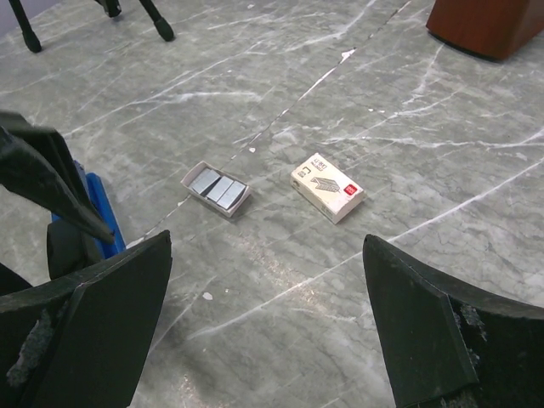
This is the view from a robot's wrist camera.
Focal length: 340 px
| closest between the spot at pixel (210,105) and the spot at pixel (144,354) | The spot at pixel (144,354). |
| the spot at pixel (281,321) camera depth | 23.6 centimeters. |
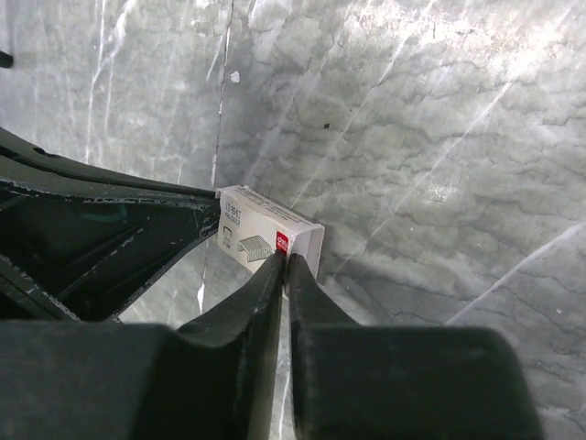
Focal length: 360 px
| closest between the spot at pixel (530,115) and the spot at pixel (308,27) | The spot at pixel (530,115). |
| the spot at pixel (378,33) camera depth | 12.0 centimeters. |
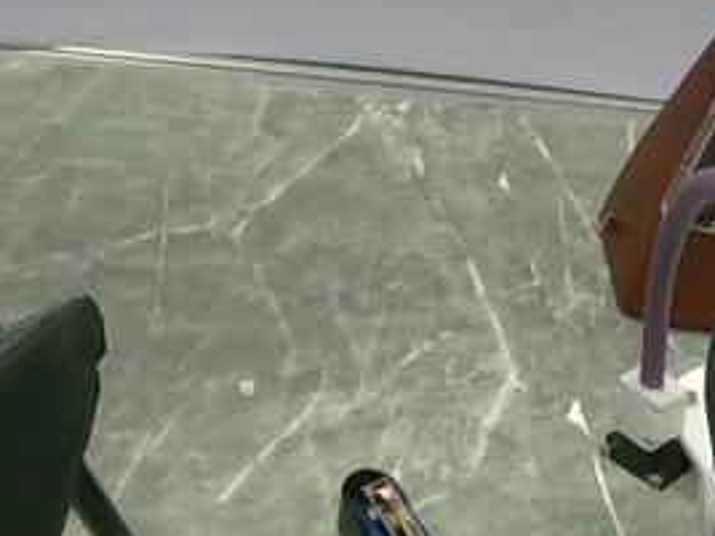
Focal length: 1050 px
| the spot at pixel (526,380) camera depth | 57.9 centimeters. |
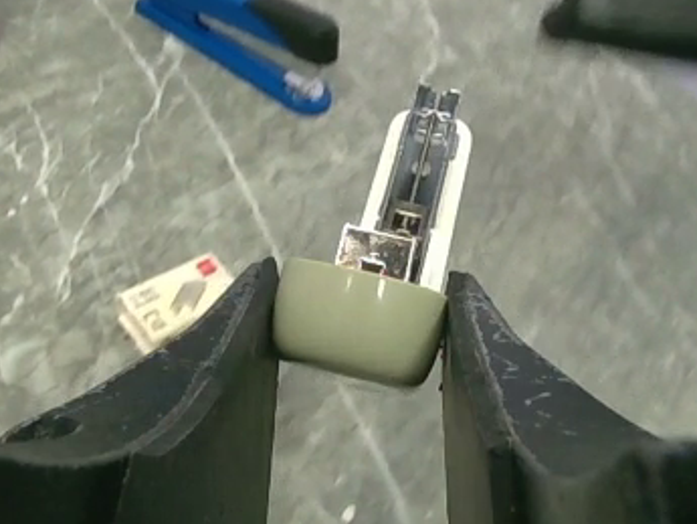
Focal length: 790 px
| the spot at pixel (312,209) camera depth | 47.3 centimeters. |
